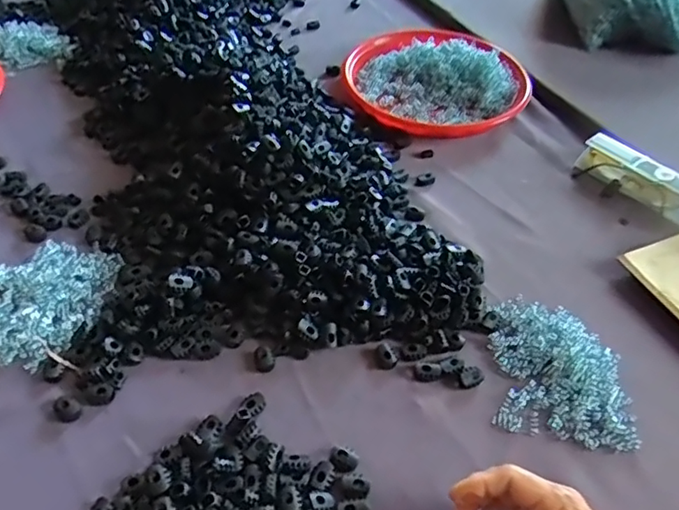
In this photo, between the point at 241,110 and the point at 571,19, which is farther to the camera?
the point at 571,19

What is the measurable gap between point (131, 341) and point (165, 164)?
0.21 m

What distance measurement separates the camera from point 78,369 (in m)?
0.48

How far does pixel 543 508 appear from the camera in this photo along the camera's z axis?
0.35 m

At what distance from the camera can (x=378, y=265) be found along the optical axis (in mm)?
530

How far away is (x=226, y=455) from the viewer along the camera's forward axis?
0.43 metres

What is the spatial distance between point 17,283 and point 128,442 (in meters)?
0.20

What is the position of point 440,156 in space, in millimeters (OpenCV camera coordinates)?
(126, -122, 692)

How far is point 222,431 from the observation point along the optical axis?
44.0cm

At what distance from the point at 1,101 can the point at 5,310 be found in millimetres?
385

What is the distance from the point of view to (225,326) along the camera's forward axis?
514mm

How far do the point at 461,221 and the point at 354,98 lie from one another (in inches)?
9.68

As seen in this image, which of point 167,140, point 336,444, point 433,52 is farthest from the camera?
point 433,52

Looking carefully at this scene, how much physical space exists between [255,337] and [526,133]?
0.46 m

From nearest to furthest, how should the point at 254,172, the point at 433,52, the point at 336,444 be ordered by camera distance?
the point at 336,444, the point at 254,172, the point at 433,52

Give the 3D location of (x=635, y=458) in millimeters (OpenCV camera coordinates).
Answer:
(237, 163, 448)

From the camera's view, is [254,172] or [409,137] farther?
[409,137]

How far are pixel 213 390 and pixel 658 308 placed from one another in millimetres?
420

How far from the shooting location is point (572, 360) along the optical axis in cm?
48.4

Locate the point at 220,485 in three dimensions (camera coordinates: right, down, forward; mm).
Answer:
(-86, 166, 407)

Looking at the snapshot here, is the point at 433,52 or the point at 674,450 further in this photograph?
the point at 433,52

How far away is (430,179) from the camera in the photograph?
26.11 inches

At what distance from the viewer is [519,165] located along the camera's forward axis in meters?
0.68
